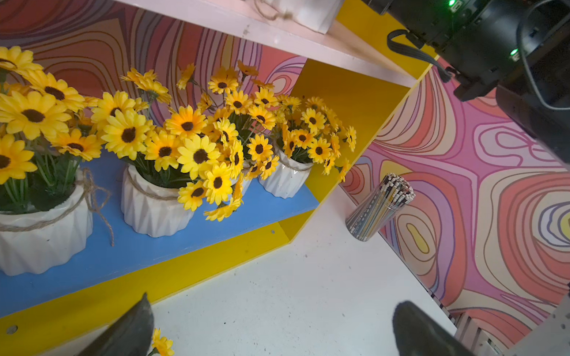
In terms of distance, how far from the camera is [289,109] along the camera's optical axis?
0.439 meters

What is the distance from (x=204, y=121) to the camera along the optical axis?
0.790 feet

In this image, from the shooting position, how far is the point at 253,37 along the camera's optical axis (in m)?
0.160

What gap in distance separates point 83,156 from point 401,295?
71.0cm

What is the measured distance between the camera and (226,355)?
1.238 feet

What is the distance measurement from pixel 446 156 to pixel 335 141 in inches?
19.01

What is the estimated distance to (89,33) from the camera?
0.409 meters

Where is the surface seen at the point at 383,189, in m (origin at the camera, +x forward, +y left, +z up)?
(0.641, -0.249, -0.026)

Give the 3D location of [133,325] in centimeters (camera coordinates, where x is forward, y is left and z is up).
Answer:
(8.0, 5.1, -4.7)

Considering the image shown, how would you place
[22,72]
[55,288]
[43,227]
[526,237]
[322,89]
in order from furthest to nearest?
[526,237] > [322,89] > [55,288] > [43,227] > [22,72]

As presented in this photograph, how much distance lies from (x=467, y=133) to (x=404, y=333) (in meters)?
0.735

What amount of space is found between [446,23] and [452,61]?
0.114 ft

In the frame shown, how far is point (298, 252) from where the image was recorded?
1.901ft

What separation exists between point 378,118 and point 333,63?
203 millimetres

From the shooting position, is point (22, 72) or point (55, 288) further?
point (55, 288)

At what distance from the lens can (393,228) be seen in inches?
32.83

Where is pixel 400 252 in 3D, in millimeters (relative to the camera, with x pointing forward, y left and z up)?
(829, -375, -227)

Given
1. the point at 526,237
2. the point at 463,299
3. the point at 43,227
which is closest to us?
the point at 43,227

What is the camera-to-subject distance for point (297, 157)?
1.372 feet

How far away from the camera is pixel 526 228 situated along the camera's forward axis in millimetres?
609

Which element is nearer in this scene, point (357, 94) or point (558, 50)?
point (558, 50)

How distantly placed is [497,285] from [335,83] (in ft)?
2.137

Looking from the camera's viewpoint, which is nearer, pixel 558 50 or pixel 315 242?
pixel 558 50
